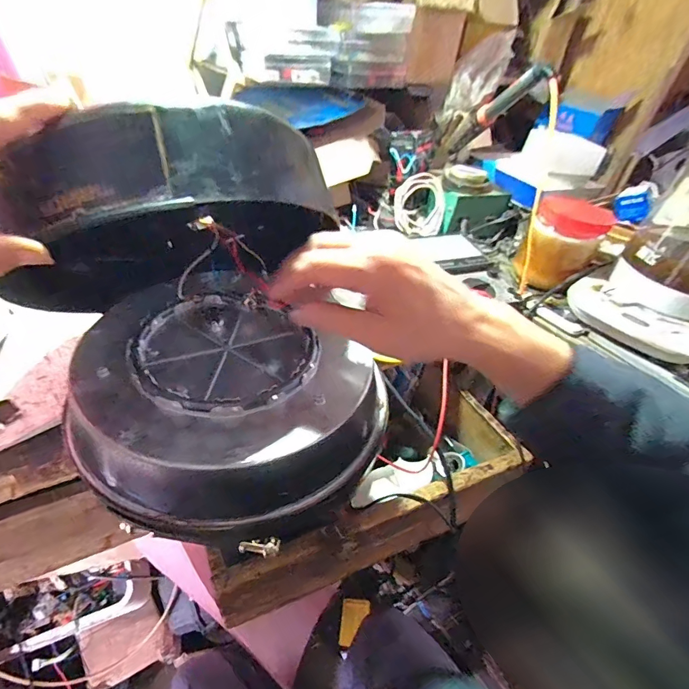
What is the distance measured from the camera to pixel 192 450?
0.903ft

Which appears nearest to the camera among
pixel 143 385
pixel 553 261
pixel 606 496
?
pixel 143 385

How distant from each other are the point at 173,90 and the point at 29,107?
657mm

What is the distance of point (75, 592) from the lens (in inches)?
26.46

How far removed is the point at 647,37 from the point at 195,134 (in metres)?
0.99

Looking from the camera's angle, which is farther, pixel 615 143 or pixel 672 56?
pixel 615 143

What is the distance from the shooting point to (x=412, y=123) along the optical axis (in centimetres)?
85.1

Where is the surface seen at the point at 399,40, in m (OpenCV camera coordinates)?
(0.073, -0.430, 0.664)

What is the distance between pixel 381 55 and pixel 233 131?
49.1cm

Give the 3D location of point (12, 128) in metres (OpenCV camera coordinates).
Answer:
(-0.188, -0.120, 0.232)

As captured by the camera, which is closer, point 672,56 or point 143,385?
point 143,385

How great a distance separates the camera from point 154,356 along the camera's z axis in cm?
34.7

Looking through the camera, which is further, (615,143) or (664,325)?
(615,143)

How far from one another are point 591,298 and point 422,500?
1.152ft

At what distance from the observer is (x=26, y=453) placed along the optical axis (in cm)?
34.8

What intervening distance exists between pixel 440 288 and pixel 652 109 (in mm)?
910

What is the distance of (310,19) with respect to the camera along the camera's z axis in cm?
63.3

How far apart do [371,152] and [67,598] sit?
0.95 meters

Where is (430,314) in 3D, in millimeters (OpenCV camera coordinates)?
(55, -18, 290)

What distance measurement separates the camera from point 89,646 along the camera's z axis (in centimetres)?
69.2

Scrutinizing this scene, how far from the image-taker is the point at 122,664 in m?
0.70

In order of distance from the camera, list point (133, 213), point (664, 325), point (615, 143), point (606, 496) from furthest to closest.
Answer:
point (615, 143)
point (664, 325)
point (606, 496)
point (133, 213)

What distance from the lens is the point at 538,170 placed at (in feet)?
2.72
